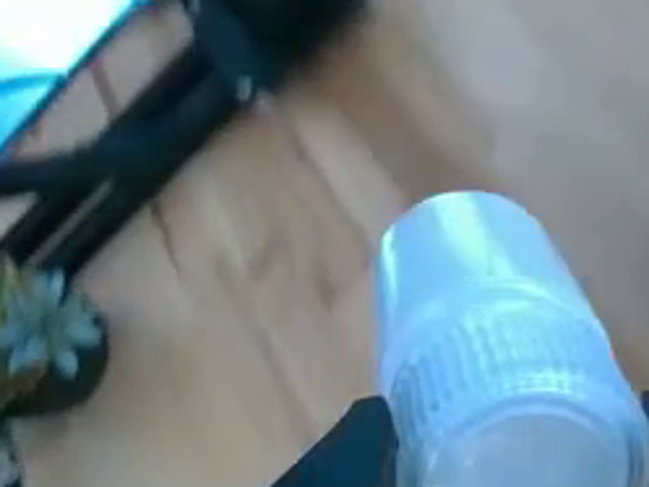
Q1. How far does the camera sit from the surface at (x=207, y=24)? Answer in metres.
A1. 0.608 metres.

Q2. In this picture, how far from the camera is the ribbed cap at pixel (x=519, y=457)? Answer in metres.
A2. 0.095 metres.

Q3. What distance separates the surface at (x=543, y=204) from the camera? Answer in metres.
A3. 0.444 metres.

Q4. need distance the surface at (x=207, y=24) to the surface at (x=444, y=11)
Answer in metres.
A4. 0.173 metres.

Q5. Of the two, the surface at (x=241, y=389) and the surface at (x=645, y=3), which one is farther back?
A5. The surface at (x=241, y=389).

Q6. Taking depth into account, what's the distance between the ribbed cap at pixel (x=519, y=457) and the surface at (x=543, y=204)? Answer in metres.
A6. 0.365 metres.

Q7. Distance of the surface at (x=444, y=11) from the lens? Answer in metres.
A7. 0.530 metres.

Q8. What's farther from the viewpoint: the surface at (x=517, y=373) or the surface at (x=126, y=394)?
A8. The surface at (x=126, y=394).

